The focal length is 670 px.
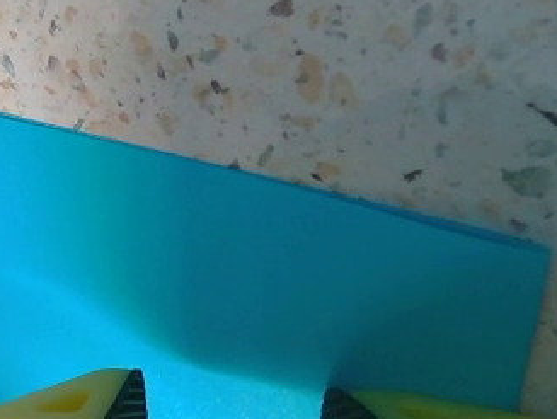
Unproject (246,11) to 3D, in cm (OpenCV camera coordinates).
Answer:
(-0.4, -2.3, 7.7)

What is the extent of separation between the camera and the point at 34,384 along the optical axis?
125 millimetres

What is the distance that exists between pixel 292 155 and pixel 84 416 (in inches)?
1.51

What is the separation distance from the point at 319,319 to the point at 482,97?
0.118 ft

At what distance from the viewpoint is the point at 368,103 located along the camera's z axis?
0.245 ft

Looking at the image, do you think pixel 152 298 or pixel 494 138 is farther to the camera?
pixel 152 298

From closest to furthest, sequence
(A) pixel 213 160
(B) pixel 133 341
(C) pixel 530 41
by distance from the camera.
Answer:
(C) pixel 530 41
(A) pixel 213 160
(B) pixel 133 341

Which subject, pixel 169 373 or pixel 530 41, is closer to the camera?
pixel 530 41

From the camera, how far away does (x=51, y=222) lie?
0.106 m

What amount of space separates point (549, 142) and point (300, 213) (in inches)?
1.19

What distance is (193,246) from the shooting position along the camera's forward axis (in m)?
0.094

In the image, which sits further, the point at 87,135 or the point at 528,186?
the point at 87,135

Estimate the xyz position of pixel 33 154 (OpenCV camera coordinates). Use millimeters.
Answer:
(-39, -9, 103)

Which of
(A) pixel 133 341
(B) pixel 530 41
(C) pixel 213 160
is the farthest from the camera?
(A) pixel 133 341

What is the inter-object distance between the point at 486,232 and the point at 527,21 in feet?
0.075

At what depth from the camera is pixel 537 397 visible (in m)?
0.079

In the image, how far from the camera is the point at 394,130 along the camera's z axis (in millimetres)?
75

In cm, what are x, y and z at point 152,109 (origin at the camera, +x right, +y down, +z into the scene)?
(-1.7, -1.4, 8.9)

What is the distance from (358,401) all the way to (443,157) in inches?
1.26

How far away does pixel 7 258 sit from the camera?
11.5cm

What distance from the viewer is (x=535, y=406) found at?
3.14 inches

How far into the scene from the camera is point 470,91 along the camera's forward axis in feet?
0.227
